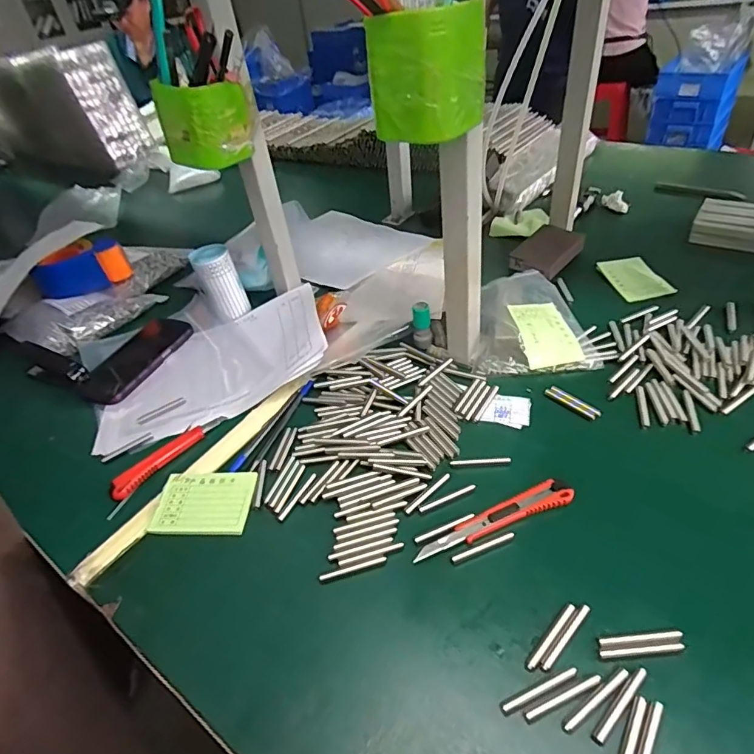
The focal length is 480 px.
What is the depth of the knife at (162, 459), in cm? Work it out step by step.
Edges: (107, 520), (223, 418)
Real size across the line of sight: about 17.0 cm
Apparent size = sqrt((223 - 107)^2 + (520 - 418)^2) = 154 px
Depth = focal length * real size / apparent size = 480 * 17.0 / 154 = 53.0 cm
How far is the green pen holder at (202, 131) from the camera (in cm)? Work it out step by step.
Edges: (159, 122), (253, 122)
Real size across the line of sight: about 10.6 cm
Apparent size = 253 - 159 = 94 px
Depth = focal length * real size / apparent size = 480 * 10.6 / 94 = 54.1 cm
